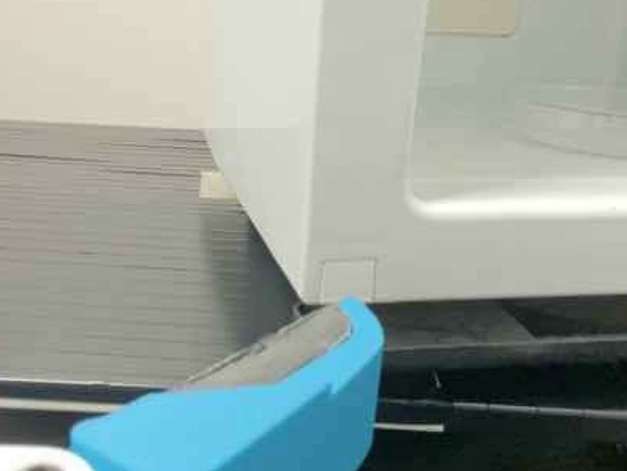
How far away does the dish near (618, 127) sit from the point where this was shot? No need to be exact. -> roughly 337 millimetres
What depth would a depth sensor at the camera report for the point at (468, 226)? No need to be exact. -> roughly 232 millimetres
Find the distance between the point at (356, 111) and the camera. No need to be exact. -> roughly 211 millimetres
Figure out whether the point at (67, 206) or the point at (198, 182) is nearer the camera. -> the point at (67, 206)
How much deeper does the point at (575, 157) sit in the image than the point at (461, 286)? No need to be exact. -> roughly 101 millimetres
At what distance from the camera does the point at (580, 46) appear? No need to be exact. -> roughly 528 millimetres
